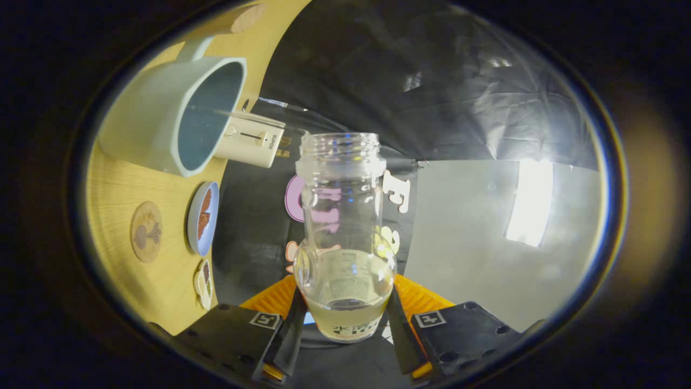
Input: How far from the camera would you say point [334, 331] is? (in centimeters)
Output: 9.9 centimeters.
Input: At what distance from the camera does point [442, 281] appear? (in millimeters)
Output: 1383 millimeters.
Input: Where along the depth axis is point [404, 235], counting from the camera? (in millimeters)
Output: 1468 millimeters.
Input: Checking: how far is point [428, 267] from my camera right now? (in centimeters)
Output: 152.7 centimeters.
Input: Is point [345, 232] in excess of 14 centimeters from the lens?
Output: No.
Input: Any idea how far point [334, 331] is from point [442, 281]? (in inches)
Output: 69.4 inches.
